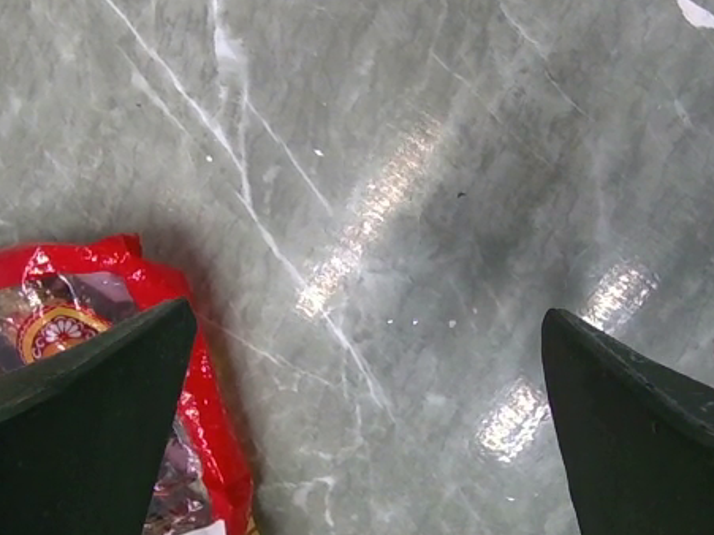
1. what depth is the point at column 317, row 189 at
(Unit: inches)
10.3 inches
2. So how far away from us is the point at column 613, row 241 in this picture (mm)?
234 millimeters
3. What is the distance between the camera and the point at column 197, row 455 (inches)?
10.5 inches
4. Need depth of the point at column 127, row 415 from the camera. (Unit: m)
0.118 meters
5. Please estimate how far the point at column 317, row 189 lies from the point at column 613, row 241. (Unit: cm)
12.1 centimeters
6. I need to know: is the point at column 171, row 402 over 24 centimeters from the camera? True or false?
false
